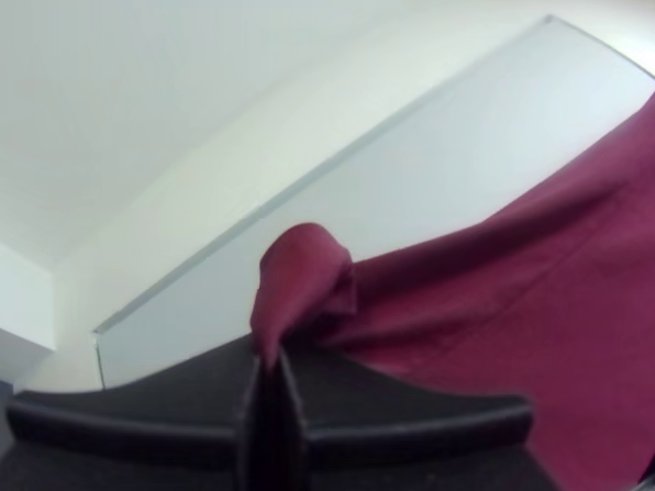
Prompt: how far away is the point at (392, 191) from the camera in this shot
Response: 87.6 cm

Prompt: How far apart, point to point, are the point at (201, 244) and the point at (39, 2)?
Response: 79.4 cm

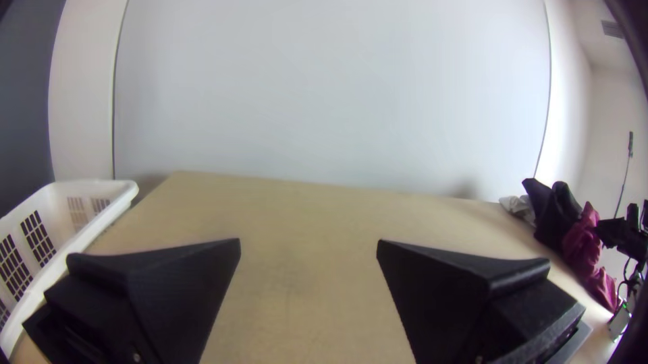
Prompt: how far away is the point at (151, 235) from the camera in this shot
Response: 28.7 cm

Prompt: How far apart, point to point, are the point at (459, 49) and the point at (306, 220)?
Response: 74.8 cm

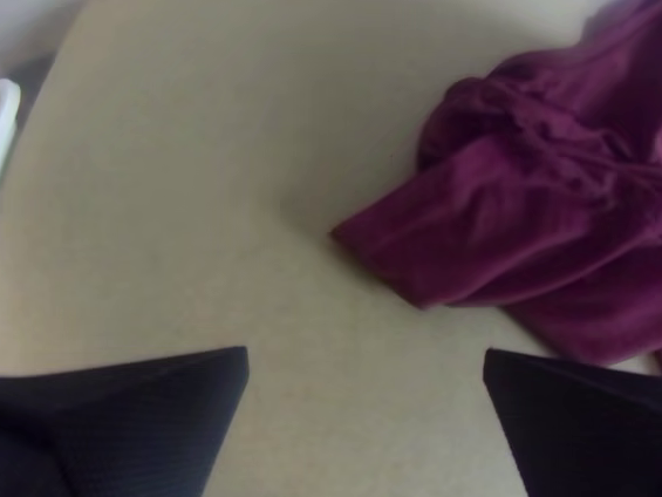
Prompt: how far away is the point at (442, 469) from the camera in this shot
Response: 19.2 cm

Prompt: How far apart, point to point, are the point at (388, 393) and the point at (241, 267)?
Response: 11.0 cm

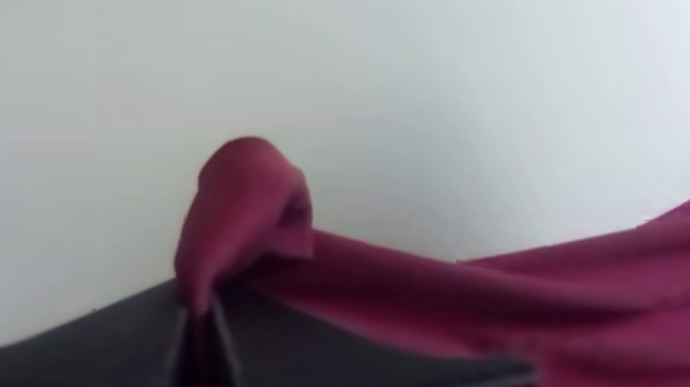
Prompt: how far away is the point at (103, 47) from the camera in this shot
Response: 50.6 cm

Prompt: How far apart, point to point, are the point at (380, 96) and the point at (600, 96)?
Response: 32.3 cm

